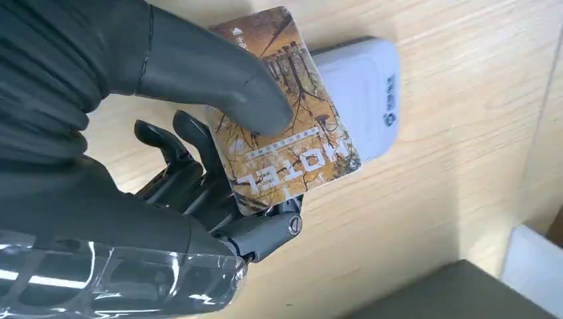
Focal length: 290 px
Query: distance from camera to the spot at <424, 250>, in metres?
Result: 0.347 metres or so.
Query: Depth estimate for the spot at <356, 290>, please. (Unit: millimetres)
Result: It's about 345 millimetres away.
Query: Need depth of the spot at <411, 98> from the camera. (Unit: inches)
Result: 8.8 inches from the camera.
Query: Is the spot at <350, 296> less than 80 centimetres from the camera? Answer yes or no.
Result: yes
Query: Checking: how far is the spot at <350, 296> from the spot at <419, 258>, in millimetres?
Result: ~96 millimetres
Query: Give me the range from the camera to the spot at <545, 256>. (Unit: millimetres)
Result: Roughly 344 millimetres.
